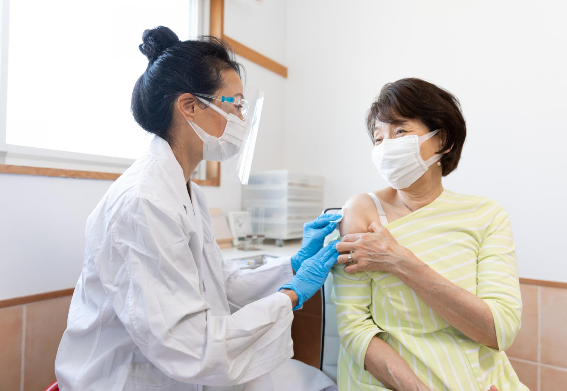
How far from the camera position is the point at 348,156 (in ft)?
7.88

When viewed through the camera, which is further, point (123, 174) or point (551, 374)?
point (551, 374)

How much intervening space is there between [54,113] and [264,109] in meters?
1.34

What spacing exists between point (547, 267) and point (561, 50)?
1.01m

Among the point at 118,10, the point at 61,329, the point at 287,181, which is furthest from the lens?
the point at 287,181

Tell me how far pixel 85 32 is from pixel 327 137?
1535mm

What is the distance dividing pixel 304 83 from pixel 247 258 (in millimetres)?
1440

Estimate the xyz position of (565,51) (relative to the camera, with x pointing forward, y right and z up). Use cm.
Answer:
(164, 129, 66)

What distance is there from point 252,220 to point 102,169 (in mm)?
1039

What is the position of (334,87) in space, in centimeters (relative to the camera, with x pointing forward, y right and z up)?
(249, 35, 75)

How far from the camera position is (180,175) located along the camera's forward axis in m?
1.09

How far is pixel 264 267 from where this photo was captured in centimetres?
140

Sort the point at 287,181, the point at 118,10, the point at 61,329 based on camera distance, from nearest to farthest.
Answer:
the point at 61,329 → the point at 118,10 → the point at 287,181

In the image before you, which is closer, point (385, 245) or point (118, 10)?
point (385, 245)

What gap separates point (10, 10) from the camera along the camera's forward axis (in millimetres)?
1393

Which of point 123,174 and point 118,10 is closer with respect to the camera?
point 123,174

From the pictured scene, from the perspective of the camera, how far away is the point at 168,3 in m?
2.11

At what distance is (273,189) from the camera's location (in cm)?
234

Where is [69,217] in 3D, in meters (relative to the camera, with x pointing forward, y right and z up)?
(1.44, -0.86, -0.09)

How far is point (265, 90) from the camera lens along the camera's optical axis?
256 cm

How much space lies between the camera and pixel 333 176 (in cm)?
249

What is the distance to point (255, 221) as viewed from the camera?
7.91 feet

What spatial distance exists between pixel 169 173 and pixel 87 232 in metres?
0.27
